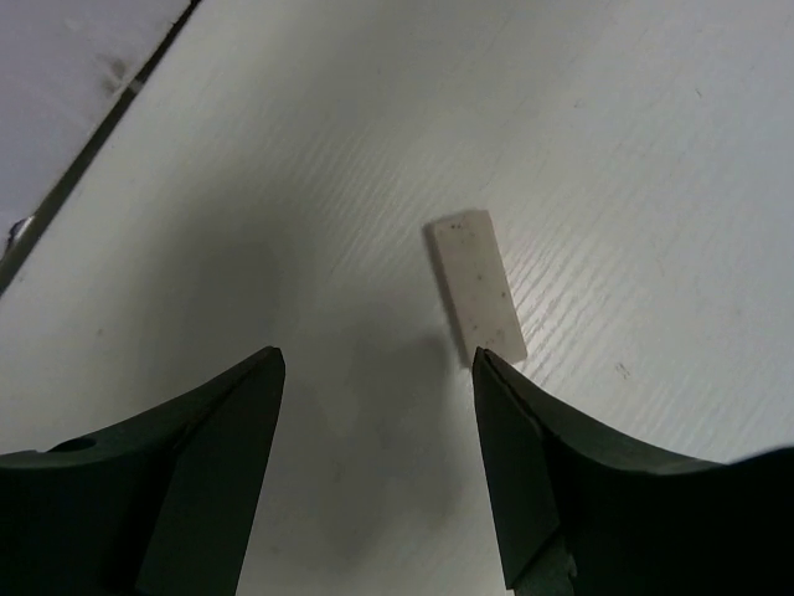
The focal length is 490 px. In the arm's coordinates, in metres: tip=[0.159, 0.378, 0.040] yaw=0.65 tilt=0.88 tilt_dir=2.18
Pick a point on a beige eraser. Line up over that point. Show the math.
Beige eraser: at (469, 266)
Where the gripper would land: (376, 350)
Gap right in the image ≈ 0.032 m
Gap up in the image ≈ 0.029 m
Image right, in the arm's axes = (cos(yaw), sin(yaw)) = (cos(0.65), sin(0.65)) = (0.796, 0.605)
Image up, in the arm's axes = (-sin(yaw), cos(yaw)) = (-0.605, 0.796)
Move = gap right * image right + gap up * image up = 0.032 * (0.796, 0.605) + 0.029 * (-0.605, 0.796) = (0.008, 0.042) m
New position = tip + move = (0.159, 0.378) + (0.008, 0.042) = (0.167, 0.420) m
Length of the move = sqrt(0.008^2 + 0.042^2) = 0.043 m
Lined up to begin with (within 0.02 m)? 0.043 >= 0.02, so no
